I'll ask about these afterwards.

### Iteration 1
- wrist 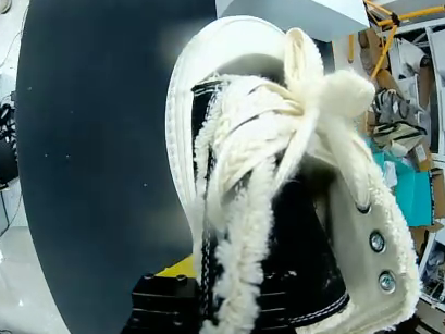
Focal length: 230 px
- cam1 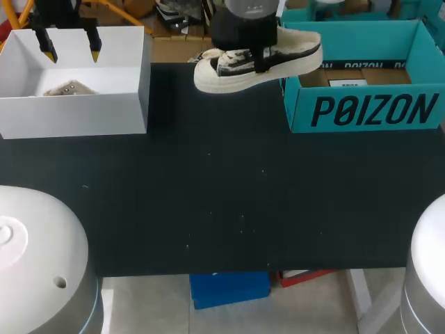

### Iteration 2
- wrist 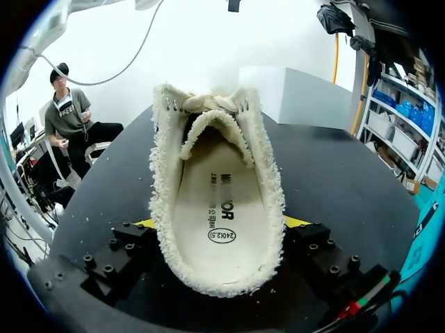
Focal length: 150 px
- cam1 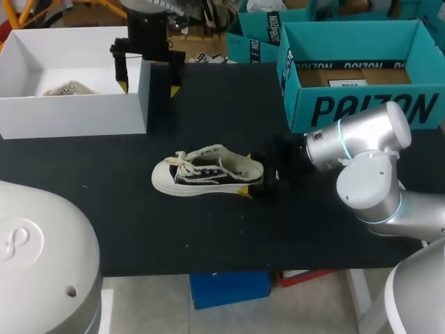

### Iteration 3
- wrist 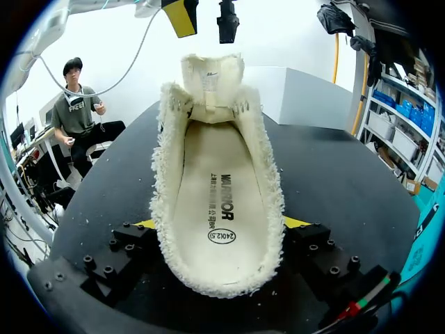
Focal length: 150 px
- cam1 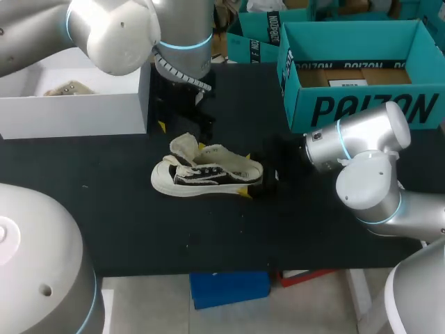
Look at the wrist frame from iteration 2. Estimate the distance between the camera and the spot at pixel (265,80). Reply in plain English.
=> The spot at pixel (265,80) sits about 35.1 centimetres away.
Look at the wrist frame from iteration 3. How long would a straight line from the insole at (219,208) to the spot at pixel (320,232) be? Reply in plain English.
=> It's about 7.1 centimetres.
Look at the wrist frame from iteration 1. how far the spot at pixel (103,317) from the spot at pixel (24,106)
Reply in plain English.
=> Estimated: 45.6 centimetres.
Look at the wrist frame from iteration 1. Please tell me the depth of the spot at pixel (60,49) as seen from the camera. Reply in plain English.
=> It's 28.4 centimetres away.
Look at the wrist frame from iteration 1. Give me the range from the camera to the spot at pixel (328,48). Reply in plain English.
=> I'd estimate 47.3 centimetres.
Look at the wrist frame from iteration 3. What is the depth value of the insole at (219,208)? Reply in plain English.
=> Close to 10.4 centimetres.
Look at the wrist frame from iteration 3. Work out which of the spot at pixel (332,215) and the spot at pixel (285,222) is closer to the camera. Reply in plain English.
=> The nearer one is the spot at pixel (285,222).
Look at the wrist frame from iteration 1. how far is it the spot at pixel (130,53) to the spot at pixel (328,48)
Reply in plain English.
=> 45.5 centimetres
